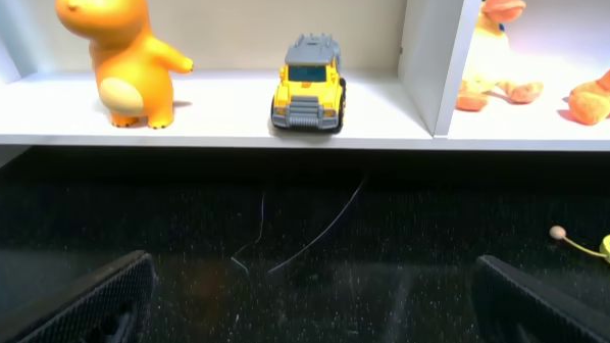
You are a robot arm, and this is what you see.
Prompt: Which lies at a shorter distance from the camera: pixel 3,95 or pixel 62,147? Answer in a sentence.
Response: Measured from the camera, the closer of pixel 3,95 and pixel 62,147 is pixel 3,95.

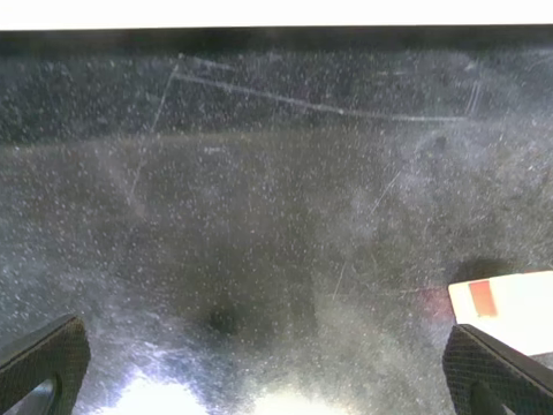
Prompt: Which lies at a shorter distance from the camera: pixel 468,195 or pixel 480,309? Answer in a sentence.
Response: Measured from the camera, the closer of pixel 468,195 and pixel 480,309 is pixel 480,309.

